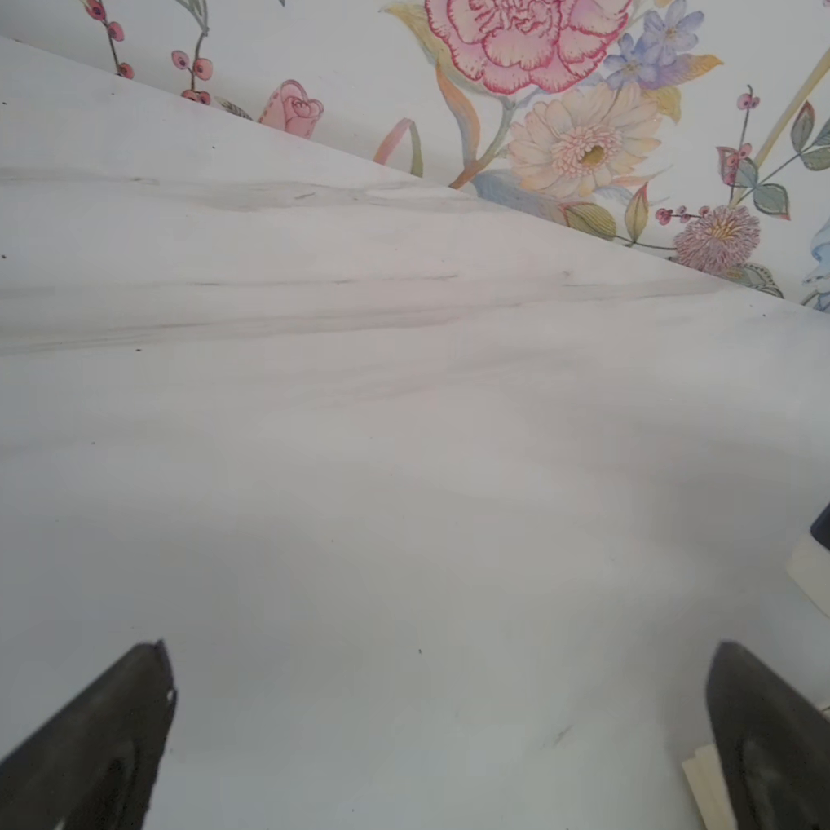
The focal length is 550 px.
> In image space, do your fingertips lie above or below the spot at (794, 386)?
The fingertips appear below the spot at (794, 386) in the picture.
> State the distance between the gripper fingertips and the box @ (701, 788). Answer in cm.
Estimated at 23.9cm.
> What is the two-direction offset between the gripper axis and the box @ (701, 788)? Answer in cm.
Shift 12.1cm to the right and 18.9cm down.
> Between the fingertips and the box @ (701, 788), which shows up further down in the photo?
In the photo, the box @ (701, 788) appears further down.
